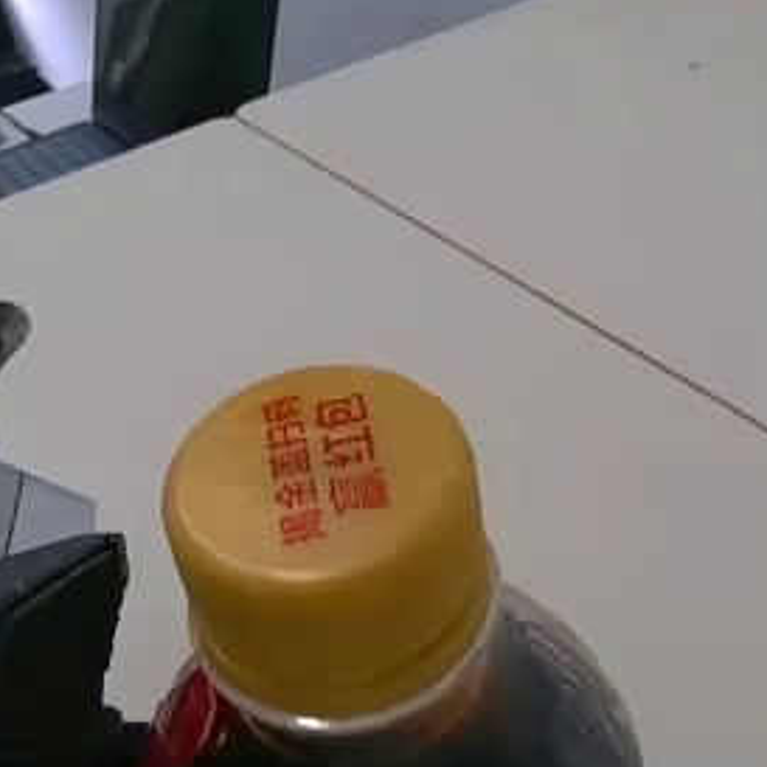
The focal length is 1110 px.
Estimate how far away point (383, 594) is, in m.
0.09
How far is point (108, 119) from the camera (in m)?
1.02
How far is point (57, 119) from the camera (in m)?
1.04
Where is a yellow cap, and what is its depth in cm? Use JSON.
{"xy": [324, 512], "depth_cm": 9.2}
